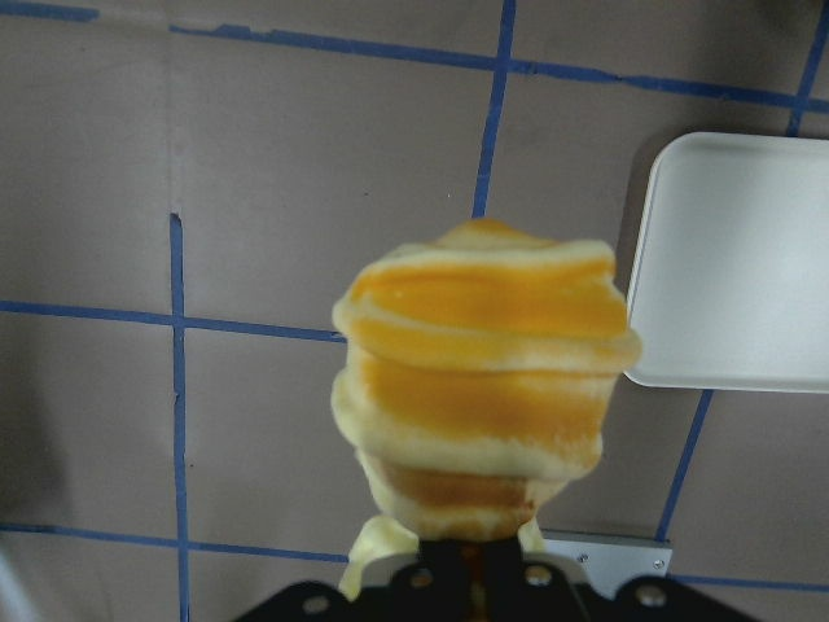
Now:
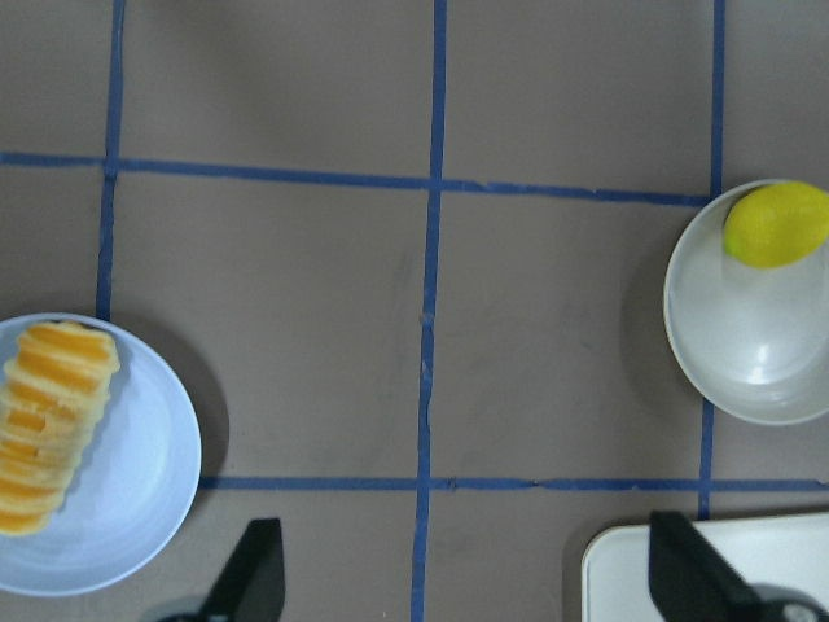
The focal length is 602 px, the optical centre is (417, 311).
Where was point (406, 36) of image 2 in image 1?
out of view
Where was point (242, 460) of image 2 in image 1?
[319, 17]
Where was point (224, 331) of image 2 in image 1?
out of view
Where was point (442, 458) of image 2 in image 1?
[524, 38]
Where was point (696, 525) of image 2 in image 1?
[779, 144]
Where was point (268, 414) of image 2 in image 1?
out of view
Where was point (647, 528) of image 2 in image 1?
[727, 141]
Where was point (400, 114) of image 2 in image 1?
out of view
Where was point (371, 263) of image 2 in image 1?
out of view
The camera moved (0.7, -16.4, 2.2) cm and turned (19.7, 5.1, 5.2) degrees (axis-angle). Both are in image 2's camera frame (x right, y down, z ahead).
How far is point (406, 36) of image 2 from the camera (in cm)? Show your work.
Same point in image 1: out of view, so can't triangulate
Estimated depth ≈ 46.9 cm
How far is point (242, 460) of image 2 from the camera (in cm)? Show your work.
Same point in image 1: (319, 17)
Lens distortion: small
Without the rotation = (319, 17) rotated by (-19.7, -5.1, -5.2) degrees = (259, 252)
Parallax in y = 252 − 460 = -208 px
Pixels from centre = 252 − 311 = -59 px
Depth = (focal length × move down − pixels from centre × move ahead) ÷ parallax = (602 × (-16.4) − (-59) × 2.2) ÷ (-208) = (-9872.8 − (-129.8)) ÷ (-208) = -9743 ÷ (-208) = 46.8 cm
